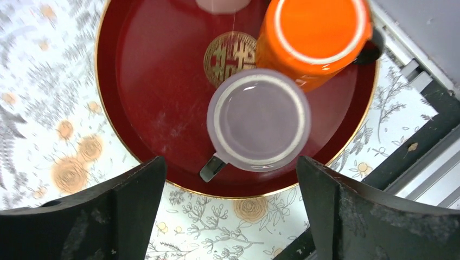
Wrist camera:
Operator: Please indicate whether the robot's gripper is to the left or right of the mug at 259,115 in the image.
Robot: Left.
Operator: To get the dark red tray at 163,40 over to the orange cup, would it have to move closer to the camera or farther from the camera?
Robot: Closer.
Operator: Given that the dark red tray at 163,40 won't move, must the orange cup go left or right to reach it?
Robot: Left.
